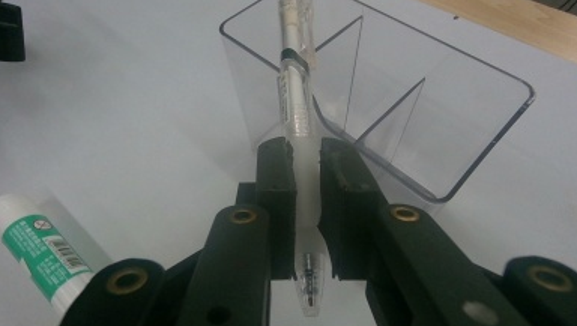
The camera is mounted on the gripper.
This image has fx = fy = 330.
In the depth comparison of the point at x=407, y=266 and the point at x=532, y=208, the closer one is the point at x=407, y=266.
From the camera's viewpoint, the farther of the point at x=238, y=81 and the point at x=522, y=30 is the point at x=522, y=30.
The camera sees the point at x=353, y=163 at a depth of 10 cm.
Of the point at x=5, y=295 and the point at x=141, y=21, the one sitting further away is the point at x=141, y=21.
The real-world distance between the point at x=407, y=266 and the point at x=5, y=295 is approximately 24 cm.
